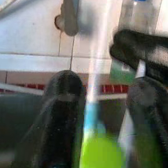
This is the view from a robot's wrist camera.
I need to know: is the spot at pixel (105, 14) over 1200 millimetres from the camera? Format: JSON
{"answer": false}
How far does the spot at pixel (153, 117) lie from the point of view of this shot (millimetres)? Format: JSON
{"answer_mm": 72}
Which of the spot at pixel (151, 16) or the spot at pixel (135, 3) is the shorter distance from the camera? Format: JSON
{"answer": "spot at pixel (135, 3)"}
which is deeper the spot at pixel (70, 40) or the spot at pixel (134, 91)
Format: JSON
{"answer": "spot at pixel (70, 40)"}
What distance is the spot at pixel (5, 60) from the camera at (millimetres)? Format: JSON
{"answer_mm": 476}
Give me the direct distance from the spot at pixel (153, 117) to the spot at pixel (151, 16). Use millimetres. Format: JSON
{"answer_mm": 511}
